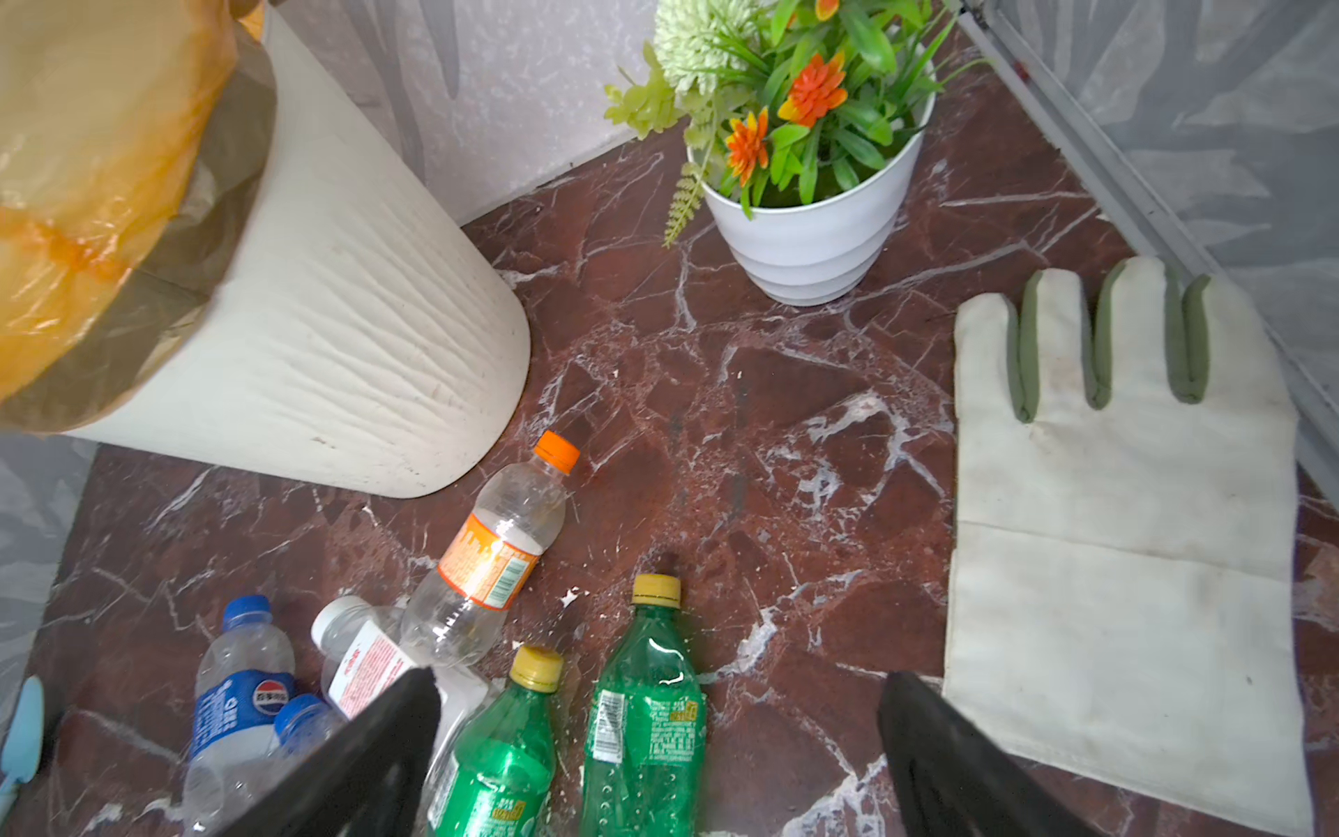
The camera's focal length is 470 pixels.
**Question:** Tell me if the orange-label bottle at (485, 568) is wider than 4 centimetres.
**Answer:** yes

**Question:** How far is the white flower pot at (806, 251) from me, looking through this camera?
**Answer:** 27.0 centimetres

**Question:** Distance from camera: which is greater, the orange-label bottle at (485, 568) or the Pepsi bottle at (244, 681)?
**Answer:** the Pepsi bottle

